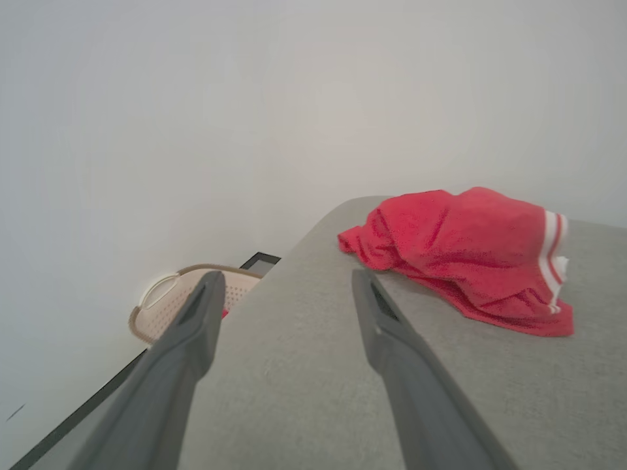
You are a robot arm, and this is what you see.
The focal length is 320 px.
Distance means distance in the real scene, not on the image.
- Report the point-to-point distance between the spot at pixel <347, 140> and the spot at pixel <473, 148>.
- about 246 millimeters
- How far would I have to move to get from the spot at pixel <317, 372> to the spot at pixel <320, 359> in a straight line?
- about 12 millimeters
- Straight-line distance, the spot at pixel <445, 172> to the spot at pixel <468, 242>?
- about 428 millimeters
- Between the spot at pixel <468, 242> and the spot at pixel <473, 148>, what's closest to the camera?
- the spot at pixel <468, 242>
